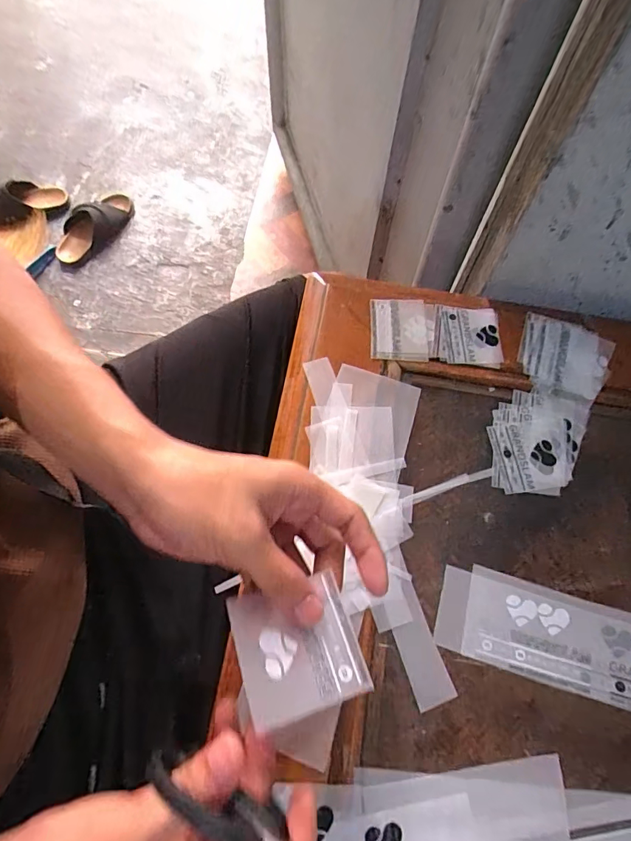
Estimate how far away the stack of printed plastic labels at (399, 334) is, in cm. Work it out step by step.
Endpoints: (399, 299), (399, 361)
Real span ≈ 5.8 cm
Span in the image = 361 − 299 = 62 px
Focal length ≈ 460 px
Depth = focal length × real span ÷ span in the image = 460 × 5.8 ÷ 62 = 43.0 cm
